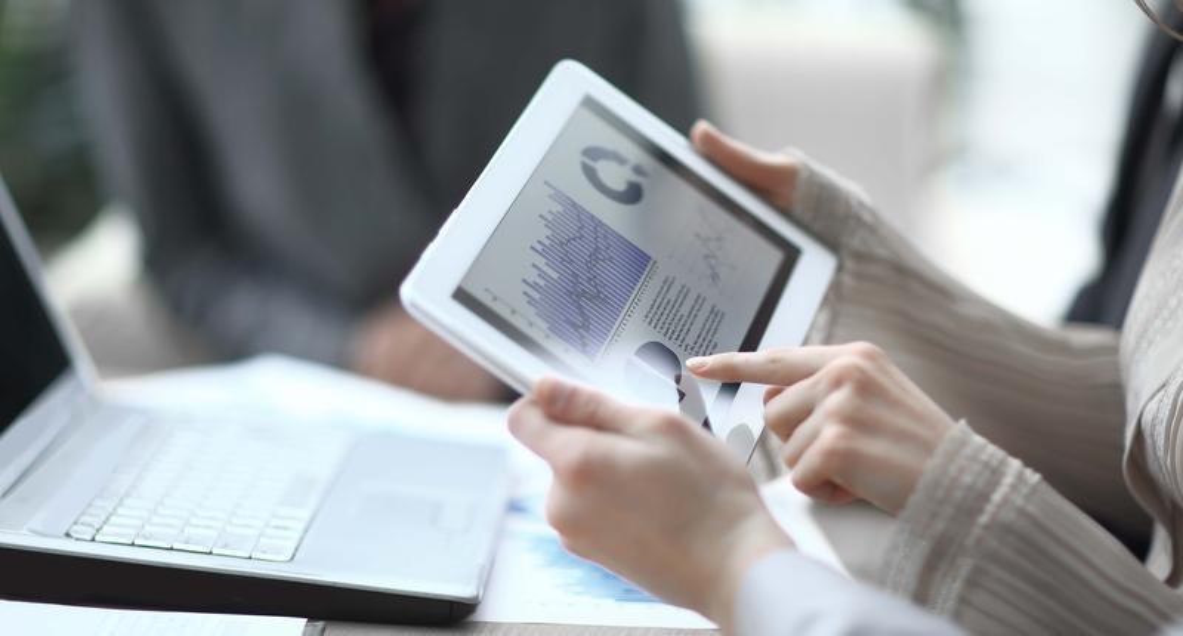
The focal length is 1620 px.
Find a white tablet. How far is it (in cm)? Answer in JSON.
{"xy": [617, 259], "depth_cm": 87.7}
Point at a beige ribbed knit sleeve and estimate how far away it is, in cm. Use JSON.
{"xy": [976, 354], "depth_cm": 101.1}
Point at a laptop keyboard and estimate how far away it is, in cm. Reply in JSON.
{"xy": [215, 490], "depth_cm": 94.1}
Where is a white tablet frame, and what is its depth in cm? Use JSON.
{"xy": [500, 200], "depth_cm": 85.4}
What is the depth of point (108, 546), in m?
0.855
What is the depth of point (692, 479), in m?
0.758
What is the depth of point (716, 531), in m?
0.756
